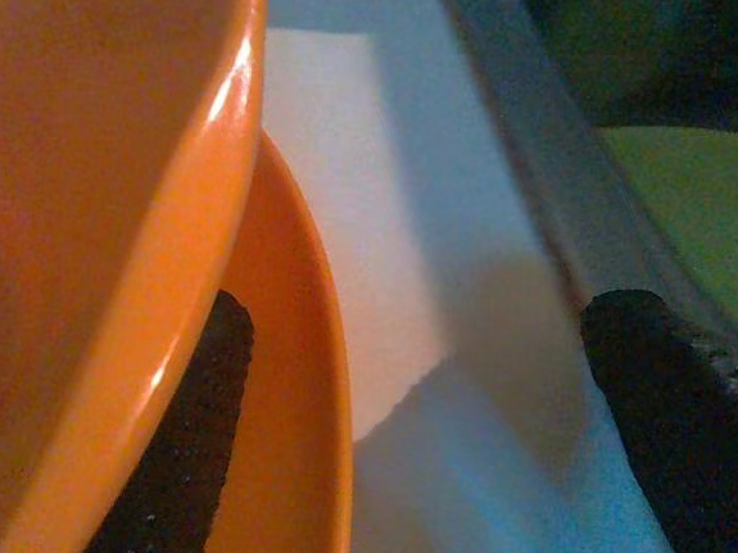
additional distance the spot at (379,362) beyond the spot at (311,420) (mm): 26
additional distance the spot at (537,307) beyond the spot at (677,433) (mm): 48
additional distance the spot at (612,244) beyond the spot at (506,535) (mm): 37
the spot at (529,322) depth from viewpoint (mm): 117
